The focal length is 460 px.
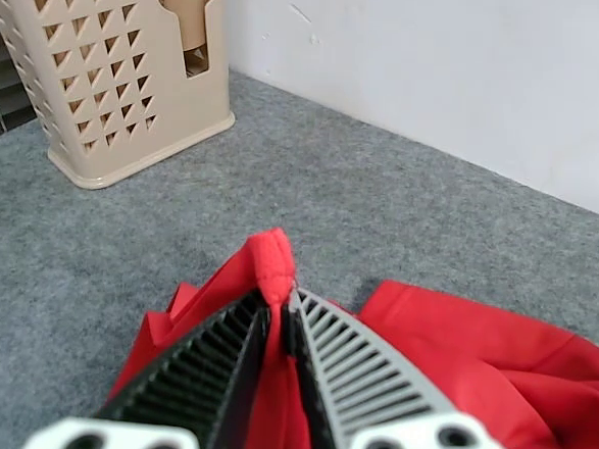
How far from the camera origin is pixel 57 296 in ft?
0.887

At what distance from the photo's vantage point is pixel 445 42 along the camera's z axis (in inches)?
15.05

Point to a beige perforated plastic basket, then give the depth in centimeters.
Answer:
(109, 72), 31.4 centimeters

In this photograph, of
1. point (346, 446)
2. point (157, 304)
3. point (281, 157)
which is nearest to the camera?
point (346, 446)

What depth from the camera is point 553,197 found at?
0.397 meters

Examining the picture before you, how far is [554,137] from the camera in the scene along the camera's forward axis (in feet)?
1.226

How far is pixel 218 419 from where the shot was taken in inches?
3.27

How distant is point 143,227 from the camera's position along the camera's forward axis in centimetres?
32.1

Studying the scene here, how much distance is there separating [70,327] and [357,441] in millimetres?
228

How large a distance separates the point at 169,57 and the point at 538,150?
302 mm

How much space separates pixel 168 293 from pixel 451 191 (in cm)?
24.0

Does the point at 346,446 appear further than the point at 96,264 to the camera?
No

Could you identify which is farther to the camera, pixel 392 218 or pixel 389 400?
pixel 392 218

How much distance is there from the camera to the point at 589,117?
355 millimetres

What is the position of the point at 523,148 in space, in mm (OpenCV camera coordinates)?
(187, -63, 390)

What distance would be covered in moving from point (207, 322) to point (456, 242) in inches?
10.81

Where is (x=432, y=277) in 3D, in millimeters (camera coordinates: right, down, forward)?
(91, 36, 320)

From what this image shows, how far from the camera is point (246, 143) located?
0.401 metres
